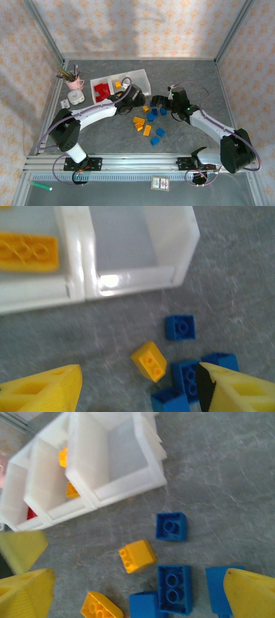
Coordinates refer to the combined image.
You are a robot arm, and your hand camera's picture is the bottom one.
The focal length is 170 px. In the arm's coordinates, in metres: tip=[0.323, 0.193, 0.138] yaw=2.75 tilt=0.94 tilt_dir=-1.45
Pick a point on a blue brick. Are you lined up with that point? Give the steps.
Blue brick: at (174, 589)
Going straight down, the gripper lands at: (198, 573)
Gap right in the picture ≈ -0.023 m
Gap up in the picture ≈ -0.016 m
Picture right, in the arm's axes = (cos(yaw), sin(yaw)) = (cos(2.75), sin(2.75)) = (-0.924, 0.382)
Picture up, in the arm's axes = (-sin(yaw), cos(yaw)) = (-0.382, -0.924)
Move = gap right * picture right + gap up * picture up = -0.023 * (-0.924, 0.382) + (-0.016) * (-0.382, -0.924) = (0.027, 0.006) m
Target = tip + move = (0.323, 0.193) + (0.027, 0.006) = (0.350, 0.199) m
Length of the move = sqrt(0.027^2 + 0.006^2) = 0.028 m
Lined up (within 0.02 m)? 0.028 >= 0.02, so no
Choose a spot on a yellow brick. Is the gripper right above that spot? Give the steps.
Yellow brick: at (137, 556)
Going straight down, the gripper lands at: (198, 573)
Gap right in the picture ≈ -0.066 m
Gap up in the picture ≈ 0.020 m
Picture right, in the arm's axes = (cos(yaw), sin(yaw)) = (cos(2.75), sin(2.75)) = (-0.924, 0.382)
Picture up, in the arm's axes = (-sin(yaw), cos(yaw)) = (-0.382, -0.924)
Move = gap right * picture right + gap up * picture up = -0.066 * (-0.924, 0.382) + 0.020 * (-0.382, -0.924) = (0.053, -0.044) m
Target = tip + move = (0.323, 0.193) + (0.053, -0.044) = (0.376, 0.149) m
Length of the move = sqrt(0.053^2 + (-0.044)^2) = 0.069 m
Lined up (within 0.02 m)? 0.069 >= 0.02, so no
